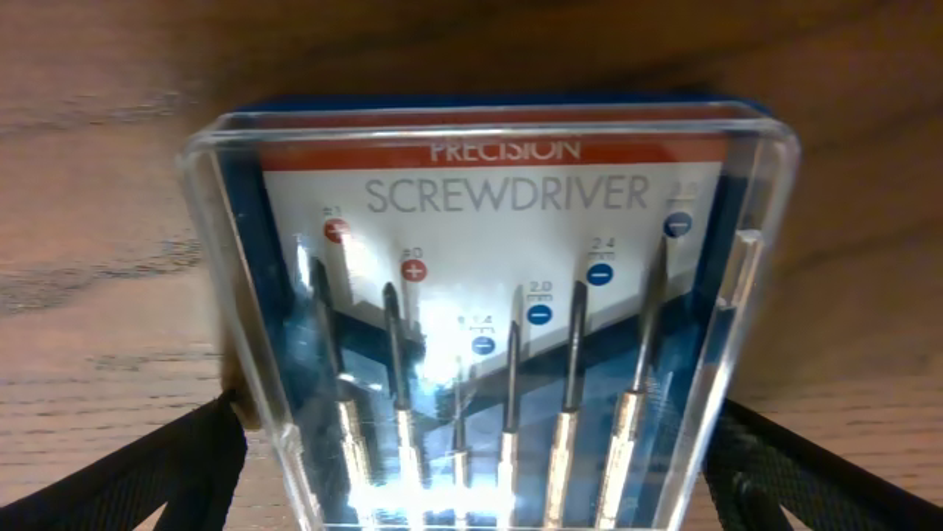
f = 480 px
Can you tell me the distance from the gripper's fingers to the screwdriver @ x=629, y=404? 3.2 cm
